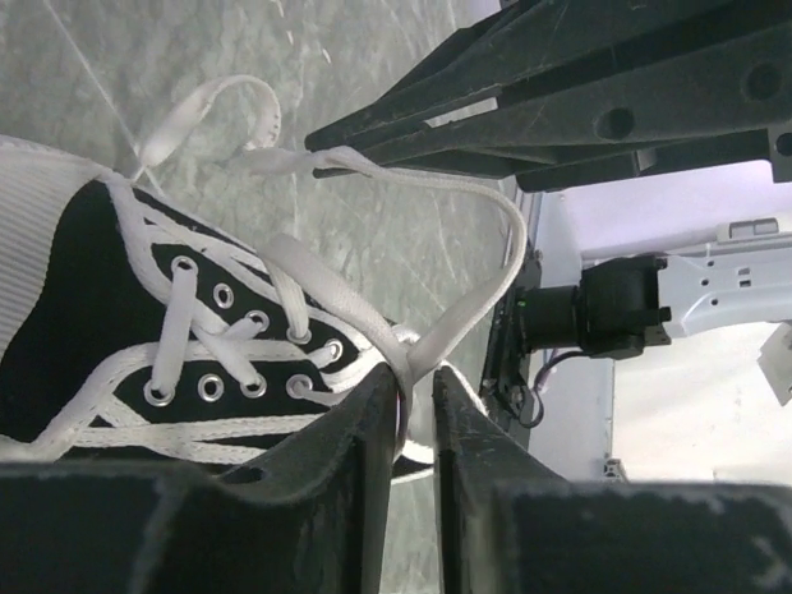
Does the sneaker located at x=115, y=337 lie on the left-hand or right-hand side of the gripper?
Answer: Left.
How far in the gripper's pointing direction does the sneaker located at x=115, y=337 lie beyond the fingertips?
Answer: 1.0 cm.
